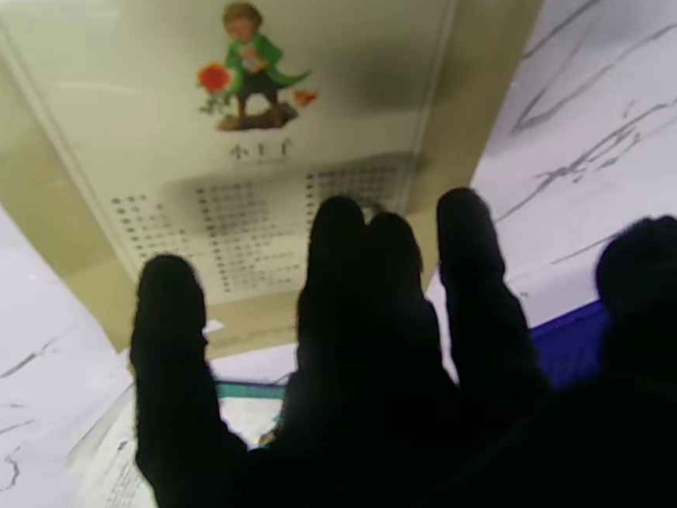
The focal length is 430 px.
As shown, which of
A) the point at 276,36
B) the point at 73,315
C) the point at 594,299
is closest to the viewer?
the point at 276,36

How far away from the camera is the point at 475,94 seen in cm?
14.0

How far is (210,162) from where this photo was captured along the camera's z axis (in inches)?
5.35

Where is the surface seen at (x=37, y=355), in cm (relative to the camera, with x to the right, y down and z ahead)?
(-12.1, 4.1, 18.0)

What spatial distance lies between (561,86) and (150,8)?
0.427 feet

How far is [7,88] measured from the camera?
10.8cm

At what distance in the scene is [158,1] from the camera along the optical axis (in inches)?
3.98

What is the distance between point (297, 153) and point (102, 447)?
21.7 centimetres

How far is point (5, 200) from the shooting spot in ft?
0.423

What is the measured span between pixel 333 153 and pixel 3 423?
201mm

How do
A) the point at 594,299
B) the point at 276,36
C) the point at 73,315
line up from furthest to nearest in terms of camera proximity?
the point at 594,299, the point at 73,315, the point at 276,36

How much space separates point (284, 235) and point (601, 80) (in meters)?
0.131

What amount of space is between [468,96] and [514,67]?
1.7 centimetres

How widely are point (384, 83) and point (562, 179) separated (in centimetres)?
10.2

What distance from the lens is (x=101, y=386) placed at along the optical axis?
20.8 centimetres

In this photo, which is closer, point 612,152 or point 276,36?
point 276,36

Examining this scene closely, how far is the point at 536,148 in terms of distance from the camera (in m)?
0.165

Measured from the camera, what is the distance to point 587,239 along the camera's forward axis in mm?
224

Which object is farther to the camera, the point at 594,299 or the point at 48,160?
the point at 594,299

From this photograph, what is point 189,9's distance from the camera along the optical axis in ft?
0.340

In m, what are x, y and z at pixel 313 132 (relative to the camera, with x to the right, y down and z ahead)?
(-0.008, -0.039, 0.136)

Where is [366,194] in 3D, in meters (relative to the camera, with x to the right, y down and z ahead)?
(0.011, -0.022, 0.162)
